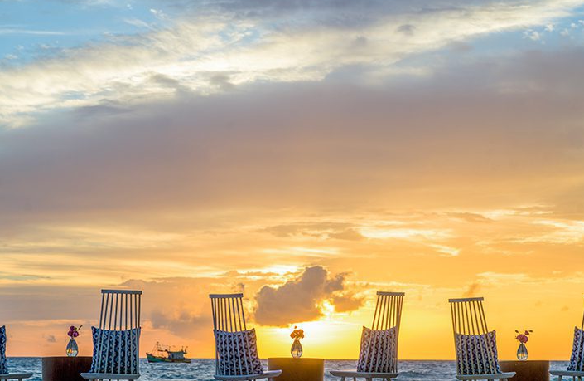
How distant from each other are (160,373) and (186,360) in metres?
20.2

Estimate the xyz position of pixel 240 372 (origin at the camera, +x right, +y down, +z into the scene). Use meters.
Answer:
(-0.59, 2.08, 8.99)

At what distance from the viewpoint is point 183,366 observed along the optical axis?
5198 centimetres

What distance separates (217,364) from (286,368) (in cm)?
143

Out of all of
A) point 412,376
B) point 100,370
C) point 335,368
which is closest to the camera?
point 100,370

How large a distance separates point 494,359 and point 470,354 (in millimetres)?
292

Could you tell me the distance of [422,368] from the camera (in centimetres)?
5365

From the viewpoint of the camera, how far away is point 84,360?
10.1m

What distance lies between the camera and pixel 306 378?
32.9 feet

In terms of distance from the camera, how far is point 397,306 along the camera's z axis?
9.81 m

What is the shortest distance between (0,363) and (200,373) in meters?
34.1

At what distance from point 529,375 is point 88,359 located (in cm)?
595

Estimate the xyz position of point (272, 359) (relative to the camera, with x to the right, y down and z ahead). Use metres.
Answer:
(-0.26, 2.18, 10.19)

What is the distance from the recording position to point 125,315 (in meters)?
9.28

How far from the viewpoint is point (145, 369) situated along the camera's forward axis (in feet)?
150

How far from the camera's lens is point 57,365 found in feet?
32.7

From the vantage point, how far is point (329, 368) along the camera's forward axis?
58116 mm

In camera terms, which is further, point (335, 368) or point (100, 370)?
point (335, 368)

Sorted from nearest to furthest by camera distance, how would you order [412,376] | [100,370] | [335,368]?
[100,370]
[412,376]
[335,368]

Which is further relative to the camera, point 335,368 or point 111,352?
point 335,368

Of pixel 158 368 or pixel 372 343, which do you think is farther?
pixel 158 368

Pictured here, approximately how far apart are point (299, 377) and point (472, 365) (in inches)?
85.2

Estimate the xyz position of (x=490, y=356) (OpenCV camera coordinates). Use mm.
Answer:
(2413, 2012, 9555)
